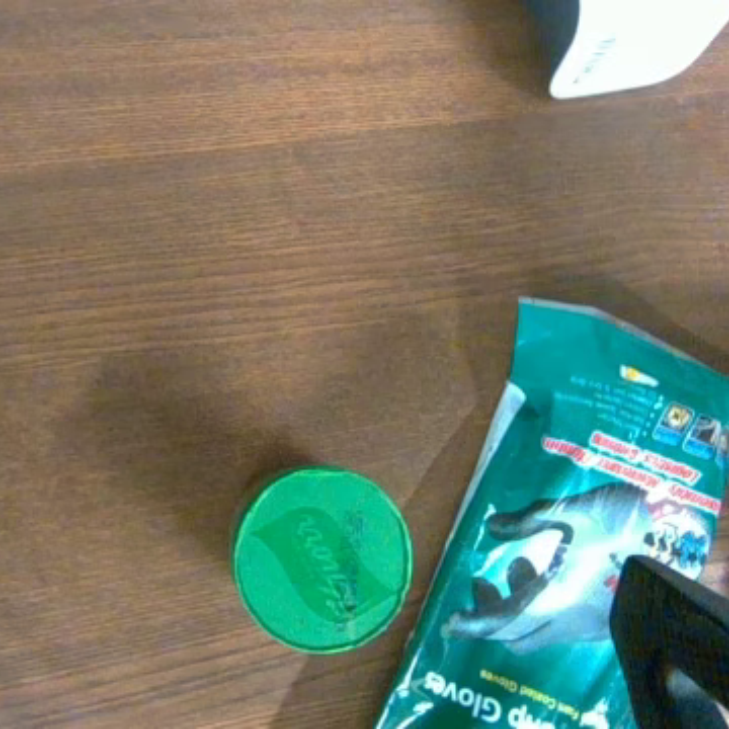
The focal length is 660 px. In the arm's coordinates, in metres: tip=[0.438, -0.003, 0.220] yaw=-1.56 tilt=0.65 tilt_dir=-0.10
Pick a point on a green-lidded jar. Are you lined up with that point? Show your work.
Green-lidded jar: at (320, 533)
Going straight down, the gripper lands at: (255, 534)
Error right in the picture ~ 0.024 m
Error up in the picture ~ 0.001 m
Picture right, in the arm's axes = (cos(yaw), sin(yaw)) = (cos(-1.56), sin(-1.56)) = (0.011, -1.000)
Picture up, in the arm's axes = (-sin(yaw), cos(yaw)) = (1.000, 0.011)
Move = error right * picture right + error up * picture up = 0.024 * (0.011, -1.000) + 0.001 * (1.000, 0.011) = (0.001, -0.024) m
New position = tip + move = (0.438, -0.003) + (0.001, -0.024) = (0.439, -0.027) m
Length of the move = sqrt(0.001**2 + (-0.024)**2) = 0.024 m
Lined up (within 0.02 m)? 0.024 >= 0.02, so no
